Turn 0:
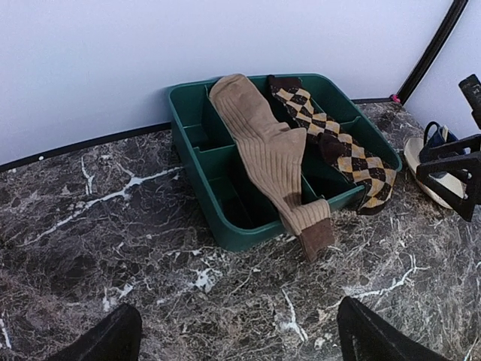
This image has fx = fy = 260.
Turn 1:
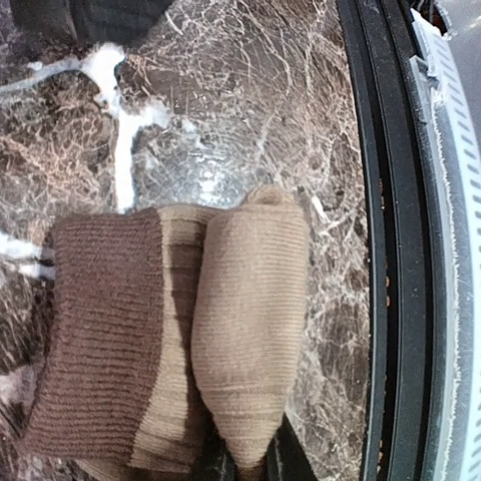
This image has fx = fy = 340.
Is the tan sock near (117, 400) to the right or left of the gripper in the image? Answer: left
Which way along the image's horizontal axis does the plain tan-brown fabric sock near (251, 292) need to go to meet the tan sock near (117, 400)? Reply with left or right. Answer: left
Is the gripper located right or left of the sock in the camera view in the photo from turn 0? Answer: left
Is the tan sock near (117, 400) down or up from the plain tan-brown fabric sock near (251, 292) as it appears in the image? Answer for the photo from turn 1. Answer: down
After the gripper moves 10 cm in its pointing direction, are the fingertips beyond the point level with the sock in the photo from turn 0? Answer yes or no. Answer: no
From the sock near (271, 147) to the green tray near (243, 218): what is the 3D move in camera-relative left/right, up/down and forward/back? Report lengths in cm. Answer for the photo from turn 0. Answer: 3.4 cm left, 9.0 cm down and 2.4 cm forward
